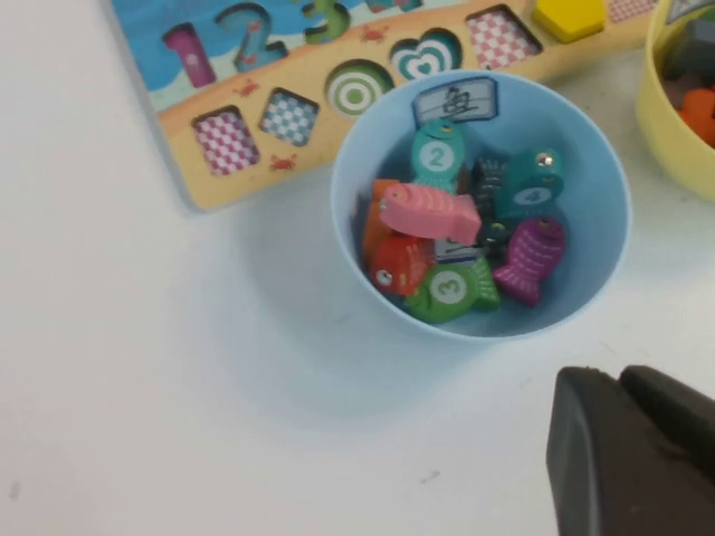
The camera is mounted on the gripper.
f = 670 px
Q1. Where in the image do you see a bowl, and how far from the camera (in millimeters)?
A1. (603, 190), 278 mm

